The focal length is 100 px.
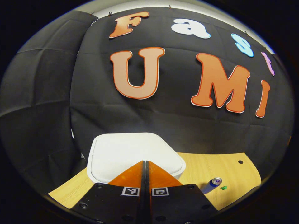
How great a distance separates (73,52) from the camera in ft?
1.507

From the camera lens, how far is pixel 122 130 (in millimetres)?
695

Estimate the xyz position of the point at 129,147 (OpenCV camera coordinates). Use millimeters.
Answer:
(-53, 109, 251)

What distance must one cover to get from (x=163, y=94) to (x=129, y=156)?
0.415m

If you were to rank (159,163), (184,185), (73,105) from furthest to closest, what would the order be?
(73,105) > (159,163) > (184,185)

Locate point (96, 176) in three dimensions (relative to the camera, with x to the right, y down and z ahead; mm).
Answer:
(-92, 131, 122)

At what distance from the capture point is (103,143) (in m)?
0.247

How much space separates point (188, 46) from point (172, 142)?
27.12 inches

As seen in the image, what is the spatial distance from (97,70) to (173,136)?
28.11 inches

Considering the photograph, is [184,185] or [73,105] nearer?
[184,185]

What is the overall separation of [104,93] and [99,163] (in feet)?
1.780

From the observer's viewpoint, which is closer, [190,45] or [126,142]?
[126,142]

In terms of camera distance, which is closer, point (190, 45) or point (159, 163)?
point (159, 163)

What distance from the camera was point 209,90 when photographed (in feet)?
1.496

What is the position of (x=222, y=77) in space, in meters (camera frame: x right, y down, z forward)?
(0.403, -0.213, 0.406)

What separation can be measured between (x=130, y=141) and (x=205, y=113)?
1.459ft

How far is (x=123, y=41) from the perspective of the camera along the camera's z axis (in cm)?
48.8

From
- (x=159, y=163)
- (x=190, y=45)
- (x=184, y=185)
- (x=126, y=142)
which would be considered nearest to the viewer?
(x=184, y=185)

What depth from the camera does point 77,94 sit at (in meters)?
0.580

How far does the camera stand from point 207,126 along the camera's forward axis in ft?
1.742

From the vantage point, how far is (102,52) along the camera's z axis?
0.529 m

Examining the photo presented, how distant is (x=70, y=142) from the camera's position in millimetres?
585

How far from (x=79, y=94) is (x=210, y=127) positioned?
0.925m
